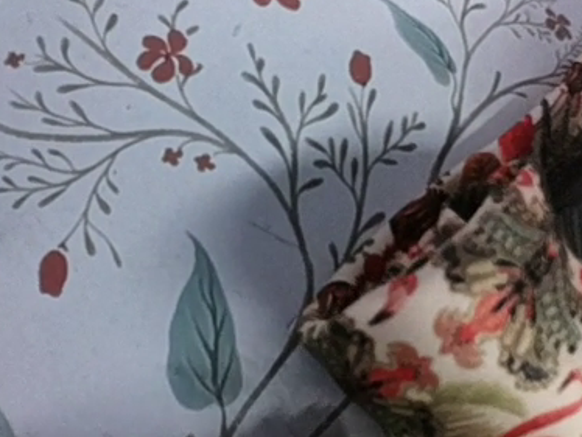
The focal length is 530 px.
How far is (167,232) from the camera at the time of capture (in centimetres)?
9.9

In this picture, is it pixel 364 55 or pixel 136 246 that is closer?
pixel 136 246

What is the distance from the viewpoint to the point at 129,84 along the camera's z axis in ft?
0.338

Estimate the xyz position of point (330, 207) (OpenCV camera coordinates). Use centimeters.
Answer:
(0.8, -0.2, 11.2)

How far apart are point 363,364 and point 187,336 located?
37 millimetres

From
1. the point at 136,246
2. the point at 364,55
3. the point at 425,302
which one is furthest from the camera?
the point at 364,55

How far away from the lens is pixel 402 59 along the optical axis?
0.425 ft

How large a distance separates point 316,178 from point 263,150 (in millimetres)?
13

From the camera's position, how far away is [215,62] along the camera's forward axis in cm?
11.1

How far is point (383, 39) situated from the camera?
0.129 metres

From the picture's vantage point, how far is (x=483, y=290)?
2.66 inches

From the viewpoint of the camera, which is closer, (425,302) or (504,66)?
(425,302)

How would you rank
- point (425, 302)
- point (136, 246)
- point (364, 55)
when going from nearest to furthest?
point (425, 302), point (136, 246), point (364, 55)

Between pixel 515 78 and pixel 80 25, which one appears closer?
pixel 80 25

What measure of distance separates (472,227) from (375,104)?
2.33 inches

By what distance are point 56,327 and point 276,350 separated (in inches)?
1.64

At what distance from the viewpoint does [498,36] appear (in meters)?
0.146

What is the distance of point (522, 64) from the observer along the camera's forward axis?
14.7 cm

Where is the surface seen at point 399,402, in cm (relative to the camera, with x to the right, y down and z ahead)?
(1.5, 2.6, 7.1)

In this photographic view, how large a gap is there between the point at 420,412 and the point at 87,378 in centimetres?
5.7

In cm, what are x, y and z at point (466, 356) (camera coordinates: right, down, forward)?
(2.3, 1.9, 6.6)

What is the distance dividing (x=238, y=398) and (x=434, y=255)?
0.048 meters

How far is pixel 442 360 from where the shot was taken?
0.067m
